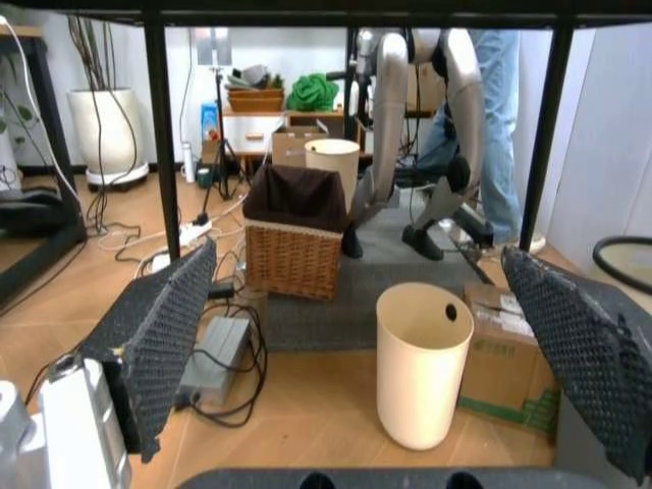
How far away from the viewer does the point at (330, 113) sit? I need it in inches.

about 92 inches

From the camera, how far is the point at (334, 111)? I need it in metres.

about 2.34 metres

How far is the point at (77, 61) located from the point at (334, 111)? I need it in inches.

about 77 inches

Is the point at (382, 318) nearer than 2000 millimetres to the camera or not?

yes

